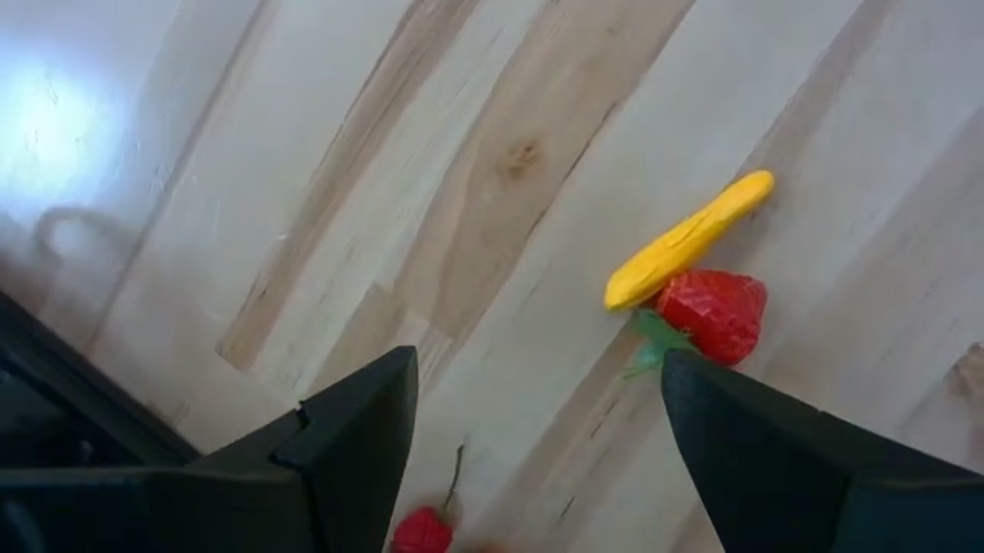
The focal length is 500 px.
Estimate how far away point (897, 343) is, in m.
0.161
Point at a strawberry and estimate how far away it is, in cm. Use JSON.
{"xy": [711, 312], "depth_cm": 15.1}
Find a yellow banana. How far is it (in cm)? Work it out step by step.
Location: (688, 237)
Edges: (605, 305), (771, 174)
Size in pixels = √((771 - 605)² + (305 - 174)²) = 211 px
Physical size ≈ 6.7 cm
Depth = focal length · physical size / size in pixels = 500 · 6.7 / 211 = 15.9 cm
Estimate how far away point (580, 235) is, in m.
0.179
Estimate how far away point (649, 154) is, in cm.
17.1
